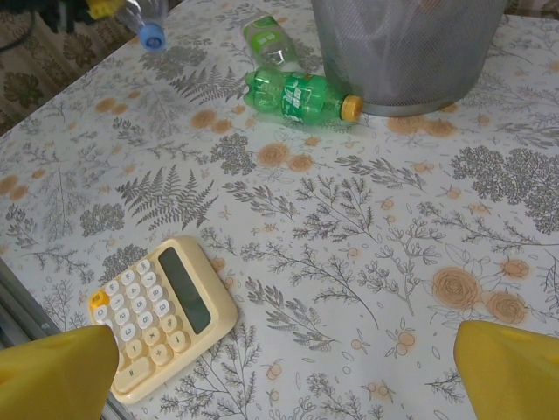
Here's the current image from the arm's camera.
**How far into the scene is the surface at (x=427, y=103), counting from the camera? [cm]**
42.0 cm

**Estimate depth: the calculator at (x=162, y=311). [cm]**
32.2 cm

**Compared with the surface at (x=134, y=283), is the surface at (x=283, y=402) closer to the camera? Yes or no?**
yes

**How much larger is the depth of the surface at (x=44, y=301) than that of the surface at (x=265, y=304)? [cm]**
5.7 cm

